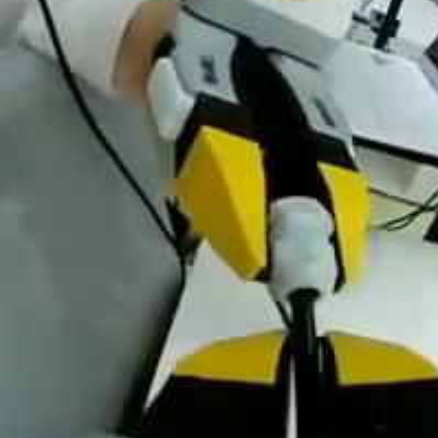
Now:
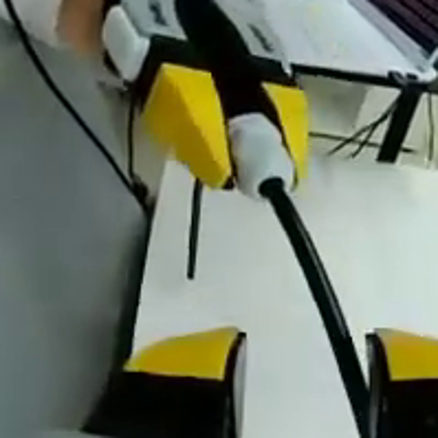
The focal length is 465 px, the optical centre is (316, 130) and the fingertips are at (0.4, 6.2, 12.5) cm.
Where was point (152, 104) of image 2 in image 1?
[188, 169]
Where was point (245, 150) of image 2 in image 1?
[284, 246]
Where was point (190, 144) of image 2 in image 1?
[224, 224]
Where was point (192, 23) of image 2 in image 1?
[247, 87]
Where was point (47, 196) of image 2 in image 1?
[81, 242]
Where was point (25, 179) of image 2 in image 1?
[59, 223]
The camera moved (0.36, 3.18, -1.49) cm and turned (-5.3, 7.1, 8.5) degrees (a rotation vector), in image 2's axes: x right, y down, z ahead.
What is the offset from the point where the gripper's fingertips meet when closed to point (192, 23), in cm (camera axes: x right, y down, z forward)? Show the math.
In image 1: (247, 87)
Lens distortion: too large to triangulate
Depth ~ 21.6 cm
Right of the camera ~ -6.0 cm
Down from the camera ~ -5.2 cm
From the fingertips = (right, down, depth) - fingertips = (-6.0, -5.2, 21.6) - (0.4, 6.2, 12.5) = (-6.4, -11.4, 9.1) cm
Is that point where the fingertips would close? no
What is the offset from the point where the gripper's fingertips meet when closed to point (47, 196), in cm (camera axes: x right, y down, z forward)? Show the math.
In image 1: (81, 242)
Lens distortion: too large to triangulate
Depth ~ 28.7 cm
Right of the camera ~ -19.0 cm
Down from the camera ~ 4.7 cm
From the fingertips = (right, down, depth) - fingertips = (-19.0, 4.7, 28.7) - (0.4, 6.2, 12.5) = (-19.4, -1.5, 16.2) cm
Is that point where the fingertips would close? no
